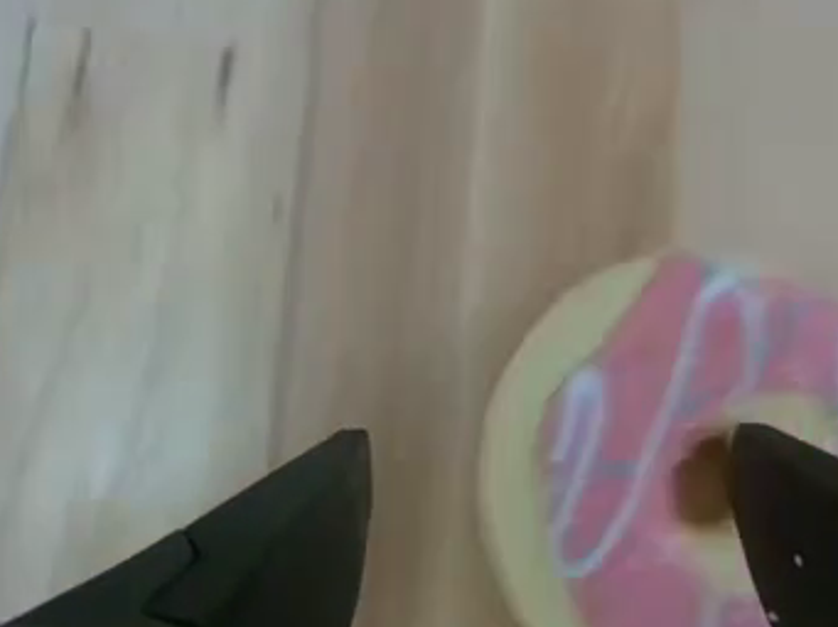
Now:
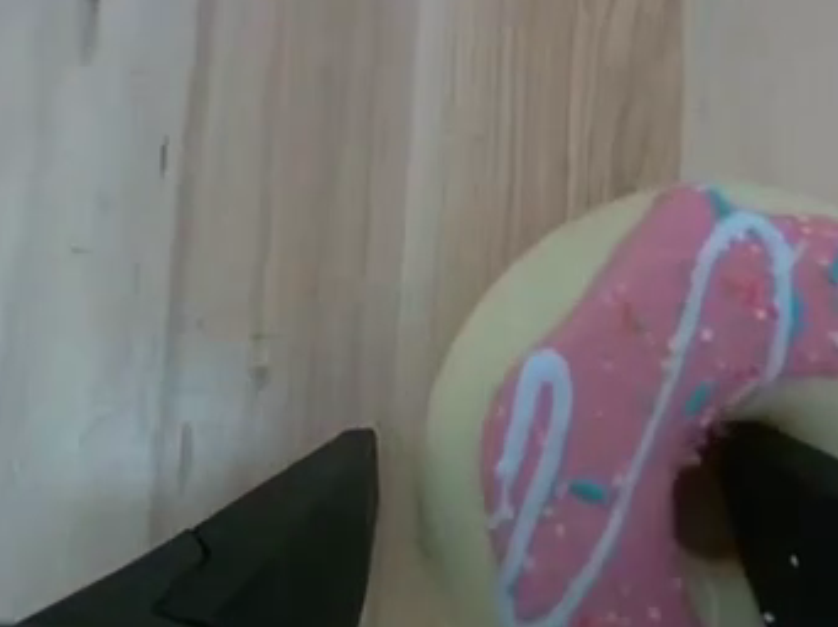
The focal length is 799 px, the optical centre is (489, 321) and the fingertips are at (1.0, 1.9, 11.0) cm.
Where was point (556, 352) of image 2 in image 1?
[593, 371]
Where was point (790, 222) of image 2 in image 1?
[756, 283]
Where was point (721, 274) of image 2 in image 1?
[708, 319]
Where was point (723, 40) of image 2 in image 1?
[705, 138]
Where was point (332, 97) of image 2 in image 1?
[410, 168]
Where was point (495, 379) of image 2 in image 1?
[545, 385]
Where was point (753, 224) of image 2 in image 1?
[730, 284]
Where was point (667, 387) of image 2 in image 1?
[671, 398]
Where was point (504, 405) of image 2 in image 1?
[557, 407]
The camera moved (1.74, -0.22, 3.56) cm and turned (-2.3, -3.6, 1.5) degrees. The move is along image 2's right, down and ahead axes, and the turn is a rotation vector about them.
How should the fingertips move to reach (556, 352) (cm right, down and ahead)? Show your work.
In image 1: (593, 371)
Lens distortion: small
With the camera's turn undone = (593, 371) rotated by (2.3, 3.6, -1.5) degrees = (645, 336)
Parallax in x = 645 − 556 = 89 px
Pixels from centre = 645 − 489 = 156 px
Depth = (focal length × move right − pixels from centre × move ahead) ÷ parallax = (799 × 1.74 − 156 × 3.56) ÷ 89 = (1390.26 − 555.36) ÷ 89 = 834.9 ÷ 89 = 9.4 cm
Right of the camera = (x − centre x) × depth ÷ focal length = (556 − 489) × 9.4 ÷ 799 = 0.8 cm
Down from the camera = (y − centre y) × depth ÷ focal length = (352 − 321) × 9.4 ÷ 799 = 0.4 cm
Offset = (right, down, depth) − fingertips = (0.8, 0.4, 9.4) − (1.0, 1.9, 11.0) = (-0.2, -1.5, -1.6) cm
If I closed now, would that point be between the fingertips? no
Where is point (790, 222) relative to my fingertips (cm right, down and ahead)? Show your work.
In image 1: (756, 283)
Lens distortion: small
With the camera's turn undone = (756, 283) rotated by (2.3, 3.6, -1.5) degrees = (812, 242)
Parallax in x = 812 − 790 = 22 px
Pixels from centre = 812 − 489 = 323 px
Depth = (focal length × move right − pixels from centre × move ahead) ÷ parallax = (799 × 1.74 − 323 × 3.56) ÷ 22 = (1390.26 − 1149.88) ÷ 22 = 240.38 ÷ 22 = 10.9 cm
Right of the camera = (x − centre x) × depth ÷ focal length = (790 − 489) × 10.9 ÷ 799 = 4.1 cm
Down from the camera = (y − centre y) × depth ÷ focal length = (222 − 321) × 10.9 ÷ 799 = -1.4 cm
Offset = (right, down, depth) − fingertips = (4.1, -1.4, 10.9) − (1.0, 1.9, 11.0) = (3.1, -3.3, -0.1) cm
If I closed now, would that point be between the fingertips? no
